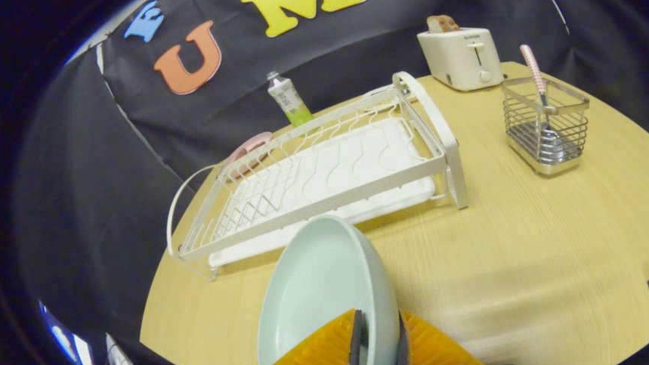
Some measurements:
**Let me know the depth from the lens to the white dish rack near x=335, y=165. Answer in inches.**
Approx. 16.1 inches

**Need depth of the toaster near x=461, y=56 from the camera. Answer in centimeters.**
Approx. 35.5 centimeters

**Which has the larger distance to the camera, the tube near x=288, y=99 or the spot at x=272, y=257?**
The tube near x=288, y=99

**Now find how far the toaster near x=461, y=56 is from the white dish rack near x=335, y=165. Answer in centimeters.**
Approx. 34.7 centimeters

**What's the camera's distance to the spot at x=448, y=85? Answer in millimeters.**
Approx. 512 millimeters

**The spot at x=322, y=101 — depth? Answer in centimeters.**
Approx. 77.4 centimeters

